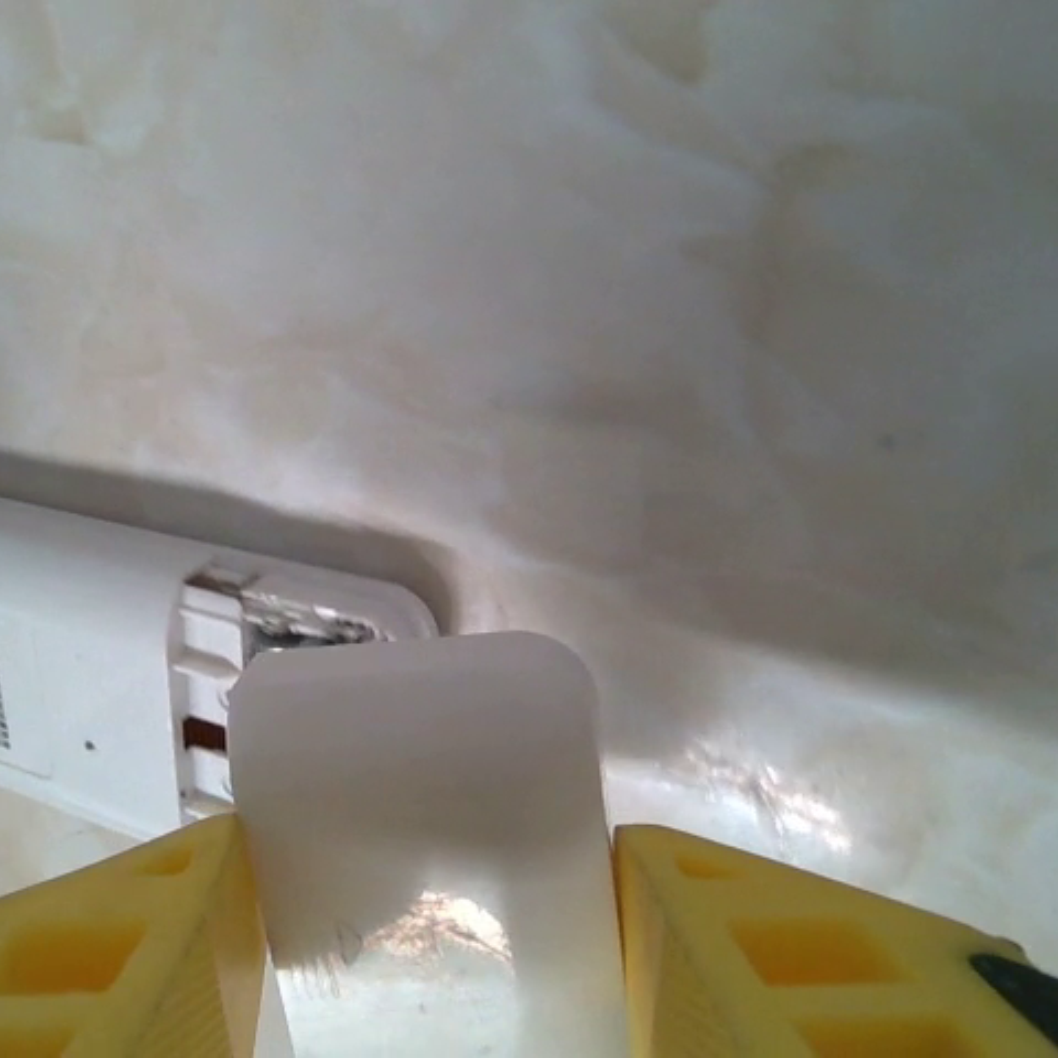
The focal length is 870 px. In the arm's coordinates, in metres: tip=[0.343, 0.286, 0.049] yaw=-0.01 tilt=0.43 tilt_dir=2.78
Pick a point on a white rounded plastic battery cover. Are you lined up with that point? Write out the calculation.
White rounded plastic battery cover: at (415, 750)
Going straight down, the gripper lands at: (438, 865)
Error right in the image: about -0.001 m
Error up in the image: about 0.016 m
Image right, in the arm's axes = (cos(yaw), sin(yaw)) = (cos(-0.01), sin(-0.01)) = (1.000, -0.010)
Image up, in the arm's axes = (-sin(yaw), cos(yaw)) = (0.010, 1.000)
Move = error right * image right + error up * image up = -0.001 * (1.000, -0.010) + 0.016 * (0.010, 1.000) = (-0.001, 0.016) m
Target = tip + move = (0.343, 0.286) + (-0.001, 0.016) = (0.342, 0.302) m
Length of the move = sqrt((-0.001)^2 + 0.016^2) = 0.016 m
Lined up (within 0.02 m)? 0.016 < 0.02, so yes
